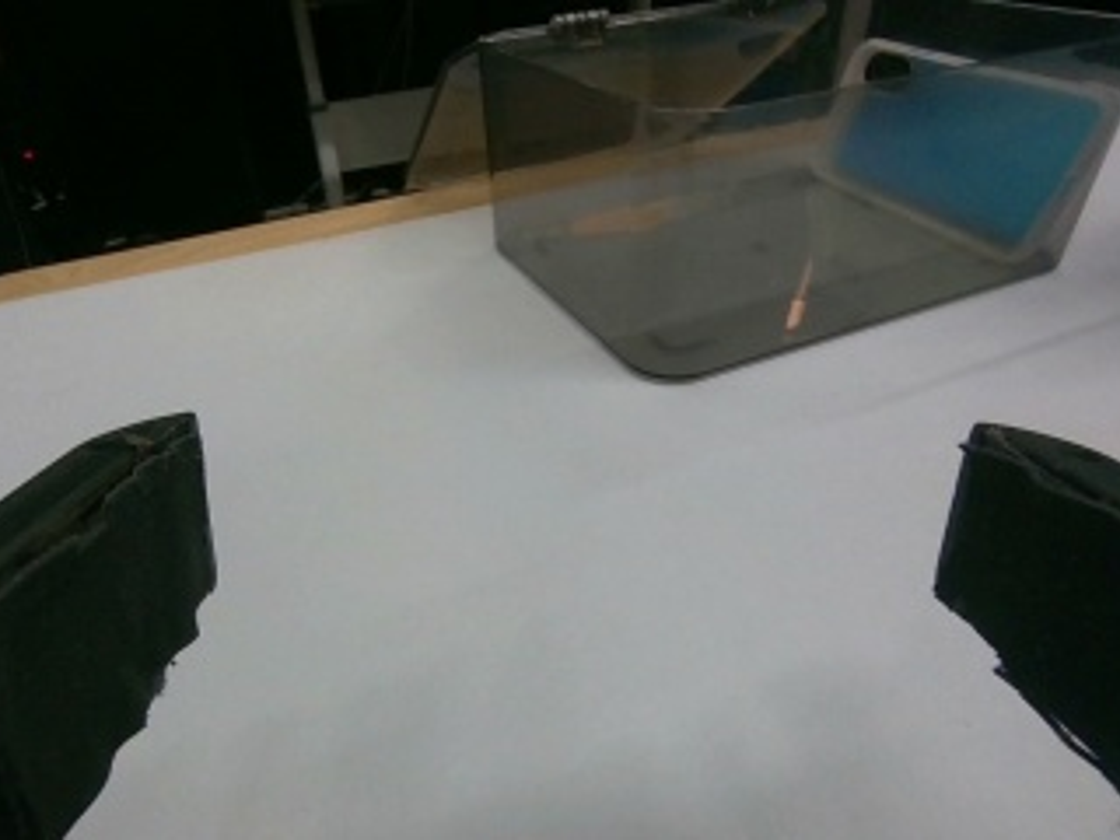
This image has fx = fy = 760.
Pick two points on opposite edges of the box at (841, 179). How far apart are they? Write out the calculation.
Actual size: about 25.7 cm
Edges: (494, 206), (1101, 160)
Size in the image = sqrt((1101 - 494)^2 + (206 - 160)^2) = 609 px
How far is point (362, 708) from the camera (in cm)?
18.2
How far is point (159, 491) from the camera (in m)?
0.078
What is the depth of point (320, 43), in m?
1.576
